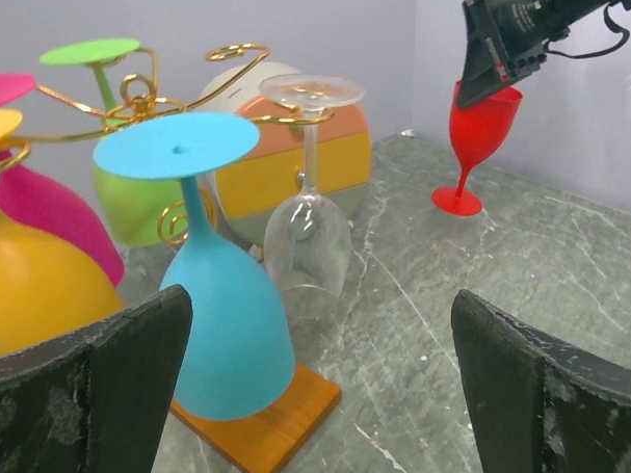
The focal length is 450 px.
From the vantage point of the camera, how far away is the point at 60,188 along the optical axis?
0.353 meters

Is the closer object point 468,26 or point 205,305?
point 205,305

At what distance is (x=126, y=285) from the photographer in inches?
26.48

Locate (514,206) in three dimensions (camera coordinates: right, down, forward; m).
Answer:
(0.348, -0.053, 0.768)

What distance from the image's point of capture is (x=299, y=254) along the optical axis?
1.158 ft

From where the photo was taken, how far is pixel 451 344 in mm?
529

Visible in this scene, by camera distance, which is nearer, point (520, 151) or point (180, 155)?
point (180, 155)

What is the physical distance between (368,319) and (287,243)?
0.866 feet

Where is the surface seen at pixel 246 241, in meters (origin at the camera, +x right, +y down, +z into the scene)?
(-0.107, 0.009, 0.712)

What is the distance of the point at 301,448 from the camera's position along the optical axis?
438 mm

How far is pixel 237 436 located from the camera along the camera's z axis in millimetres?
435

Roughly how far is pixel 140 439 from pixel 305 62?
31.80 inches

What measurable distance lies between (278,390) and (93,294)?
0.136 metres

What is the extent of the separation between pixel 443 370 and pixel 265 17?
2.016 feet

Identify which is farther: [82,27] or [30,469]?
[82,27]

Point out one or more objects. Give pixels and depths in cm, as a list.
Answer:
- rack [264, 432]: 43.5 cm

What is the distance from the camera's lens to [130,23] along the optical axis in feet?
2.064

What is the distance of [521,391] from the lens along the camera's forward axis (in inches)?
3.55
